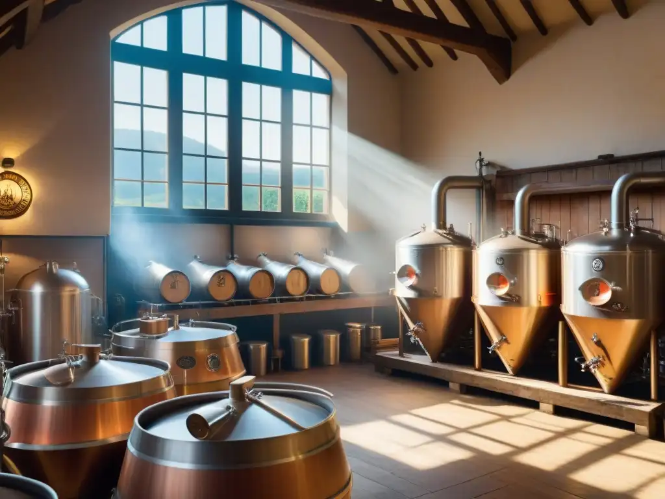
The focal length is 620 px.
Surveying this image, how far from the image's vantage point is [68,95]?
7.27 metres

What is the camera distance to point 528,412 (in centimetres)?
584

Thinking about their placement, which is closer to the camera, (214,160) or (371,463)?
(371,463)

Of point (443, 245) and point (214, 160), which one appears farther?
point (214, 160)

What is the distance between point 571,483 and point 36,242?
19.7ft

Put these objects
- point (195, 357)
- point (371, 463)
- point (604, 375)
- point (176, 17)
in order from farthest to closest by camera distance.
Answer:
point (176, 17) > point (604, 375) > point (371, 463) > point (195, 357)

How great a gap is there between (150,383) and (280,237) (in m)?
6.58

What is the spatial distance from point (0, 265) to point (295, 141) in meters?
4.73

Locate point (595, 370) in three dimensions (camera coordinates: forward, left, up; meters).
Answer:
(5.58, -2.39, -1.10)

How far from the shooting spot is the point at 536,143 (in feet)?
26.3

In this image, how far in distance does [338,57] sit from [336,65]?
0.41ft

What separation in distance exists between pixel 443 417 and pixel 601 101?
4281mm

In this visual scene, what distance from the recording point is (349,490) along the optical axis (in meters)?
2.11

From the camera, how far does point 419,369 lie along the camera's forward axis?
23.2 feet

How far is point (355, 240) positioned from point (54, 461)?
7.52 metres

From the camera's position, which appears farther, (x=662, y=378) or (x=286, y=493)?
(x=662, y=378)

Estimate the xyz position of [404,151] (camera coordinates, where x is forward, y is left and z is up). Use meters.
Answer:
(10.20, -1.19, 1.63)

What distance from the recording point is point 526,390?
5.97 m

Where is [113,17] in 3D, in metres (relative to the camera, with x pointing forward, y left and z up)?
(7.64, 2.71, 2.88)

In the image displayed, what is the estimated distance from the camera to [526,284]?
19.9 feet

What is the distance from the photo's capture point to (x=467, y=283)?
6.88m

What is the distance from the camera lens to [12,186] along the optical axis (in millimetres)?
6824

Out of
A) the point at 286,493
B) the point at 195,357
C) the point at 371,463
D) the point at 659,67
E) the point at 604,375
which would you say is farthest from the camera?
the point at 659,67
